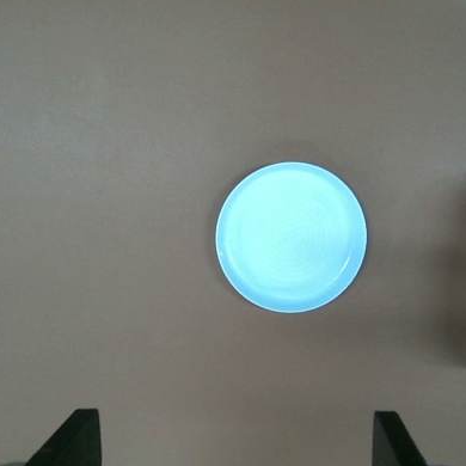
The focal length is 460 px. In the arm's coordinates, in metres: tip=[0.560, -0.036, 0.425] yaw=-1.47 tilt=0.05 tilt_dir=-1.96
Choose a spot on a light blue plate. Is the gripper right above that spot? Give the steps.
Light blue plate: at (292, 233)
Going straight down, the gripper lands at: (242, 273)
Gap right in the picture ≈ 0.064 m
Gap up in the picture ≈ 0.049 m
Picture right, in the arm's axes = (cos(yaw), sin(yaw)) = (cos(-1.47), sin(-1.47)) = (0.101, -0.995)
Picture up, in the arm's axes = (-sin(yaw), cos(yaw)) = (0.995, 0.101)
Move = gap right * picture right + gap up * picture up = 0.064 * (0.101, -0.995) + 0.049 * (0.995, 0.101) = (0.055, -0.059) m
New position = tip + move = (0.560, -0.036) + (0.055, -0.059) = (0.615, -0.095) m
Length of the move = sqrt(0.055^2 + (-0.059)^2) = 0.081 m
Lined up (within 0.02 m)? 0.081 >= 0.02, so no
